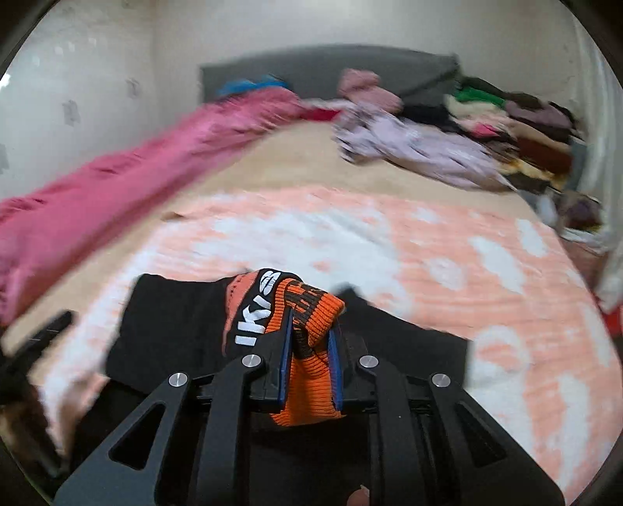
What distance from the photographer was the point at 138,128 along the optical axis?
1.76 m

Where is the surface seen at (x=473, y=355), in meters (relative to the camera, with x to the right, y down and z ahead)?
(0.191, 0.116, 0.213)

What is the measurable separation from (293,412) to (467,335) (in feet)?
0.80

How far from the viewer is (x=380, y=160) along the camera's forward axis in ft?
2.31

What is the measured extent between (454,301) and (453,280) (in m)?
0.04

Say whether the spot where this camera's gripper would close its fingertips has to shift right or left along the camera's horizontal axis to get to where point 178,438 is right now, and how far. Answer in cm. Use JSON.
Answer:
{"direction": "left", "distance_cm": 3.5}

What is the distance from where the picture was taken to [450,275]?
0.31 m

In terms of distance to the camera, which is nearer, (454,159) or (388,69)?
(454,159)

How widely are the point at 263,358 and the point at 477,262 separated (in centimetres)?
39.0

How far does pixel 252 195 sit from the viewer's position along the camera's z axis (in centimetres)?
55.4

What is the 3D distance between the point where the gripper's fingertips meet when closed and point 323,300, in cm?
2.3

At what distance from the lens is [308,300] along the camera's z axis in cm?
11.6

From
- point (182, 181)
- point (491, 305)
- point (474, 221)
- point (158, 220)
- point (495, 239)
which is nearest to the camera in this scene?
point (491, 305)

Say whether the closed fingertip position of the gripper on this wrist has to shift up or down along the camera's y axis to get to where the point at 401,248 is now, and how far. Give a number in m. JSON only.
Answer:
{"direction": "up", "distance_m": 0.048}

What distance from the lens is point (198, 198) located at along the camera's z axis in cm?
54.9

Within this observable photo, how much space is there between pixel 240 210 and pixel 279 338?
453 millimetres

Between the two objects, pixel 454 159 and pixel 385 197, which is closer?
pixel 385 197

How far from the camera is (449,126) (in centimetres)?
115.7

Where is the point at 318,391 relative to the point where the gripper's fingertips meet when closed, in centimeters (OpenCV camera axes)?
(0.3, 2.8, -2.8)

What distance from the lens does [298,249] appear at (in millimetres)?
381

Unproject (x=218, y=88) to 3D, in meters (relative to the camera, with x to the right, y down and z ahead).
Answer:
(-0.799, -1.471, 1.598)

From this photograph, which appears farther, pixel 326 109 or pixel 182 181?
pixel 326 109

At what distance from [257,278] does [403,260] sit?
27.0cm

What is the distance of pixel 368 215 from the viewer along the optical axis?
443 mm

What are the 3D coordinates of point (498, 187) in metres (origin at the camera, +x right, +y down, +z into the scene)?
(0.571, -0.206, 0.533)

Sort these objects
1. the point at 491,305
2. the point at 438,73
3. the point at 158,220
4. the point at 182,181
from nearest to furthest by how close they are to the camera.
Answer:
the point at 491,305, the point at 158,220, the point at 182,181, the point at 438,73

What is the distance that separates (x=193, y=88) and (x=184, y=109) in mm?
282
